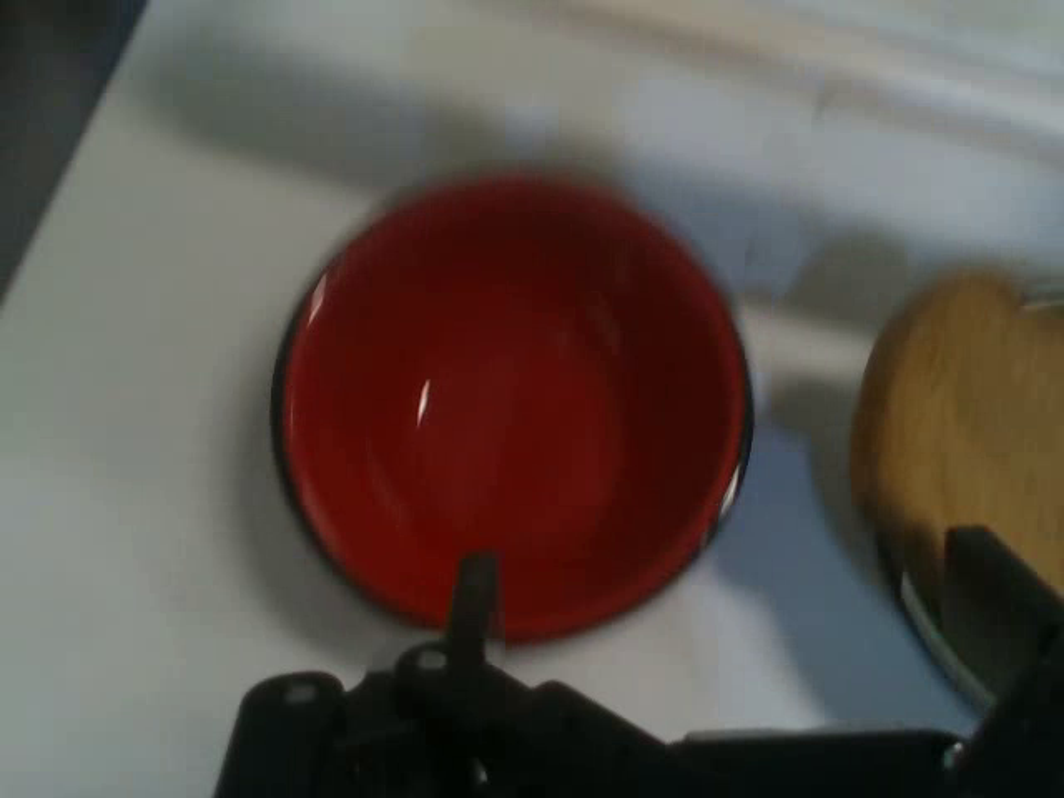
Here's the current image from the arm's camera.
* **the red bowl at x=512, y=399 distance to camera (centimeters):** 37.6
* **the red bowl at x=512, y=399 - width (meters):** 0.158
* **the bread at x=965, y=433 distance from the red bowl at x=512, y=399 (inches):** 6.1
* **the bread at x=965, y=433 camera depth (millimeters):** 308
